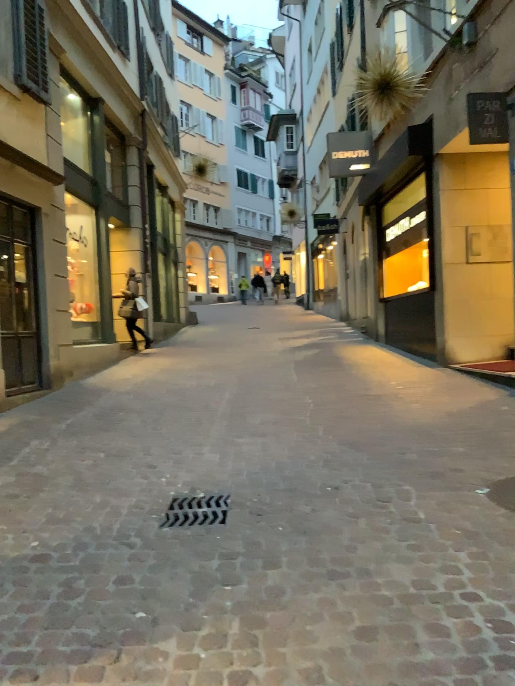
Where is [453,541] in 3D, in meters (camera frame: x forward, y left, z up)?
(2.73, -0.94, -0.98)

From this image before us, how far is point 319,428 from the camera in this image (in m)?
4.88

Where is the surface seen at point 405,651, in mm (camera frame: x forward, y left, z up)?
(1960, -510, -1084)

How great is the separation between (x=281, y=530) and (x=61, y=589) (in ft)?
3.57

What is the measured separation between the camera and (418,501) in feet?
10.6

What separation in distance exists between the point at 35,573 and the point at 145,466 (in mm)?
1495

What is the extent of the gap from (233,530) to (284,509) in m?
0.37

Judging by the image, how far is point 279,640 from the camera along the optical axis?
2057mm

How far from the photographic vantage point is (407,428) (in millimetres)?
4688

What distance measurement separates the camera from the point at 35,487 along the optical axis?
372 cm

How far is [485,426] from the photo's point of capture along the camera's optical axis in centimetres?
457

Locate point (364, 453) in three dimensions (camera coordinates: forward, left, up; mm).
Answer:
(4160, -789, -855)

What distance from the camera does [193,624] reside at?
7.13ft

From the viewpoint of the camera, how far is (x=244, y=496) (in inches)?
136

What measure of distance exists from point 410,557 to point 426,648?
2.12 feet

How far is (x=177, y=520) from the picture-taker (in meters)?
3.13
